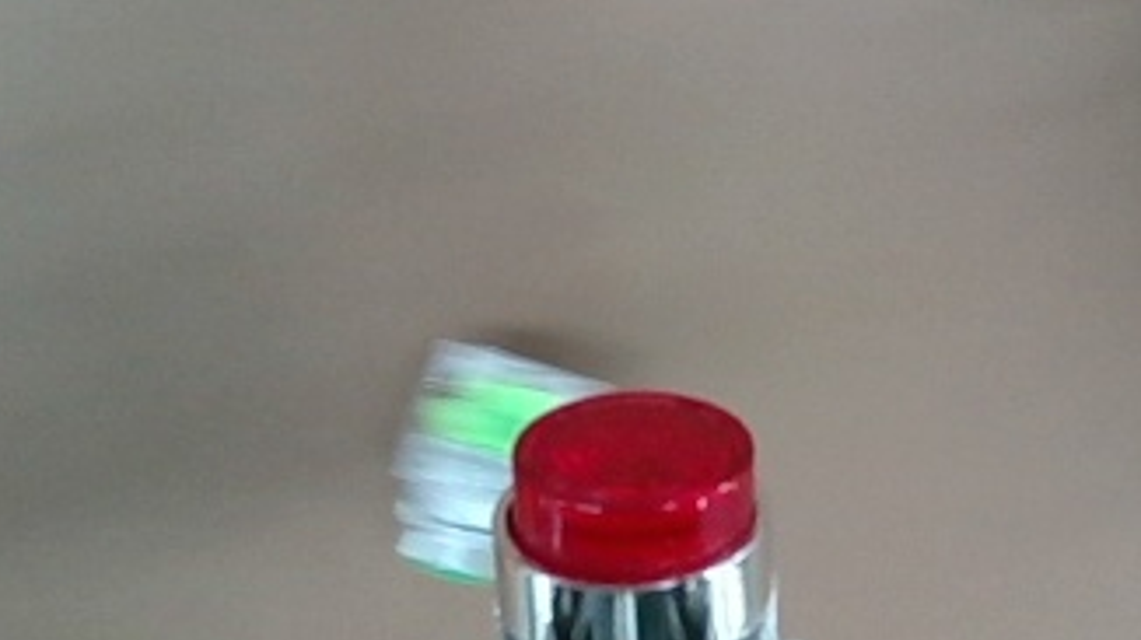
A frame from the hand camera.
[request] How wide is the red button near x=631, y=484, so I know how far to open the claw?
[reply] 2.4 cm
